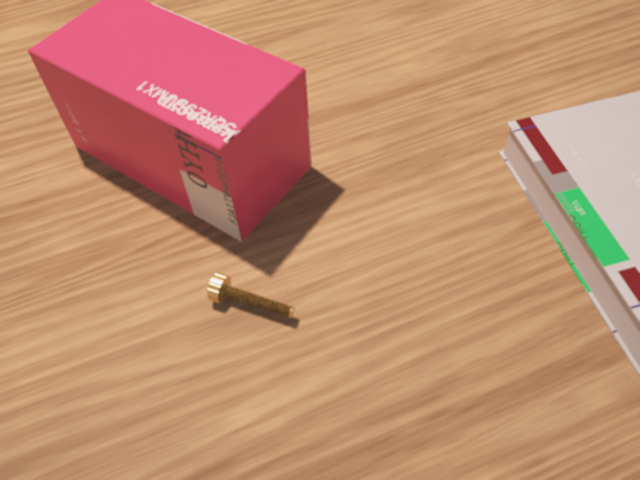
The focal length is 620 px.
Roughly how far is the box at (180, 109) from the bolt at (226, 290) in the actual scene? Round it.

Looks like 9 cm.

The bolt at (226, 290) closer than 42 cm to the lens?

yes

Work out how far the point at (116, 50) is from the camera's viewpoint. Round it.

I'd estimate 32 cm.

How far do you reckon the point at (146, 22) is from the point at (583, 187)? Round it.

Around 24 cm.

